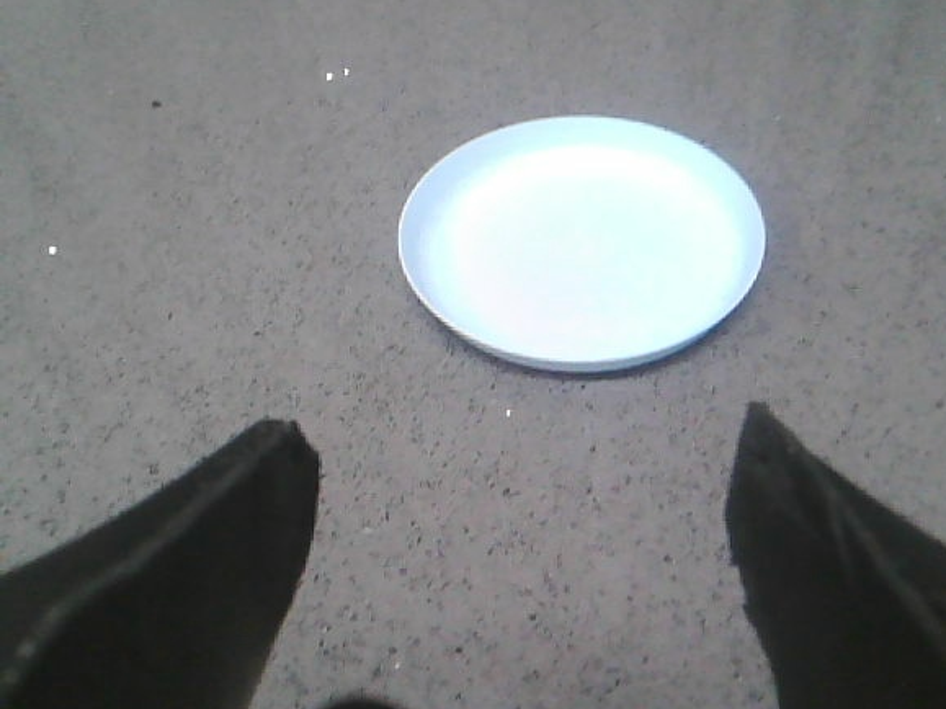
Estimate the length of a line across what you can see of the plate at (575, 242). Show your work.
Real size ≈ 17.9 cm
Edges: (399, 244), (763, 244)
Apparent size = 763 − 399 = 364 px
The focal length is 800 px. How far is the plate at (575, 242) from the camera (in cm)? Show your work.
Depth = focal length × real size ÷ apparent size = 800 × 17.9 ÷ 364 = 39.3 cm
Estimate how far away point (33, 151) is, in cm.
50.5
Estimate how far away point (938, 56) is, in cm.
52.5
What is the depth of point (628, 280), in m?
0.403
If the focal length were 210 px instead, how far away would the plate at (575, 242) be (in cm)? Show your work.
Depth = focal length × real size ÷ apparent size = 210 × 17.9 ÷ 364 = 10.3 cm
